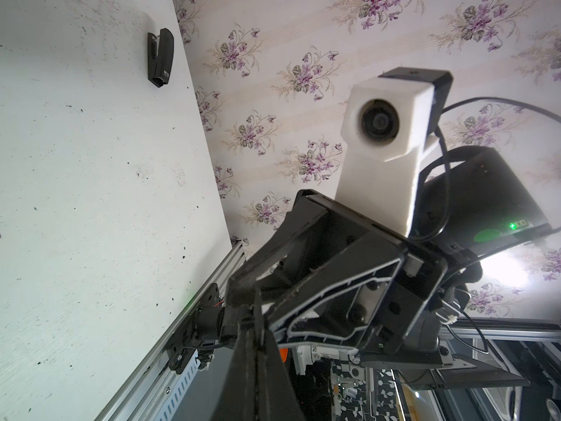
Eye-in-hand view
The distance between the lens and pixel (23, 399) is 22.6 cm.
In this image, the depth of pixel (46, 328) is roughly 25.0 cm.
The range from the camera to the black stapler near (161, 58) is 45.3 cm.
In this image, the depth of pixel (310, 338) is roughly 12.9 cm.
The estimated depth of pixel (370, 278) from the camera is 13.4 cm.
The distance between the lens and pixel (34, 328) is 24.0 cm.
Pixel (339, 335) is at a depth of 13.4 cm.
